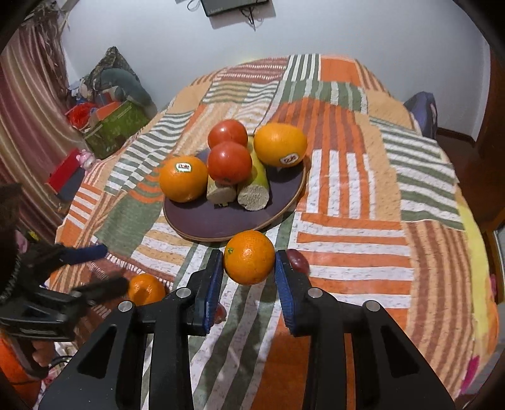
the depth move for the small orange near x=249, y=252 to reach the dark round plate near x=200, y=221, relative to the camera, is farther
The way the dark round plate near x=200, y=221 must go, vertically in the frame, to land at the glossy red tomato near x=228, y=130 is up.
Pushing the small orange near x=249, y=252 to the glossy red tomato near x=228, y=130 moves it, in depth from the camera, farther
Looking at the image, the small orange near x=249, y=252 is positioned relative to the glossy red tomato near x=228, y=130 in this vertical direction: down.
